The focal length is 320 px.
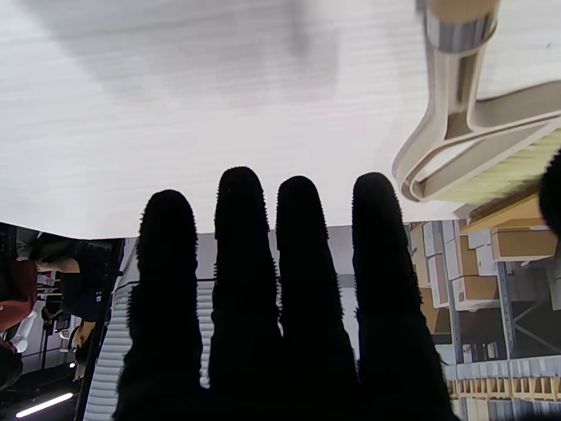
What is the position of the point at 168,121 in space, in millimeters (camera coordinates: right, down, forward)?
(-71, -56, 195)

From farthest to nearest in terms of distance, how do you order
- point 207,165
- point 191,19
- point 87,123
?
point 207,165
point 87,123
point 191,19

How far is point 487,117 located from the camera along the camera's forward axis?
200mm

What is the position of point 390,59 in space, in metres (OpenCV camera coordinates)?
(0.054, -0.074, 0.160)

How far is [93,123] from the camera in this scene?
190 mm

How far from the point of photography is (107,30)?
126mm

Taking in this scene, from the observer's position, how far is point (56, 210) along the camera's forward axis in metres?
0.367

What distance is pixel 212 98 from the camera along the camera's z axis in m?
0.176

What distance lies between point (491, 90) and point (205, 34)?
0.542 ft

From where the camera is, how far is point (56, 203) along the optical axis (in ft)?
1.121

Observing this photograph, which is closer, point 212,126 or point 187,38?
point 187,38

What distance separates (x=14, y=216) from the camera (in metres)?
0.375

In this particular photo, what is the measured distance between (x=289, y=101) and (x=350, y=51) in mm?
46

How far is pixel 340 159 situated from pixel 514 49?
0.442ft

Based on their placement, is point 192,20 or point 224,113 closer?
point 192,20

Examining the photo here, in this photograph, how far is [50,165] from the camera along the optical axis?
0.799ft

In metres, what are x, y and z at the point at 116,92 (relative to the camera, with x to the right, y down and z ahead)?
(-0.087, -0.063, 0.163)

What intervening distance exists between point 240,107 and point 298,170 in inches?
4.38

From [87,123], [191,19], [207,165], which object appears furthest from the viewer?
[207,165]

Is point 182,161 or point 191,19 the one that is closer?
point 191,19

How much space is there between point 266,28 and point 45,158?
20.3 centimetres

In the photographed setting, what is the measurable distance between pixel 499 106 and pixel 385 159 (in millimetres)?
95

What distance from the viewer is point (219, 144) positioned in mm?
231
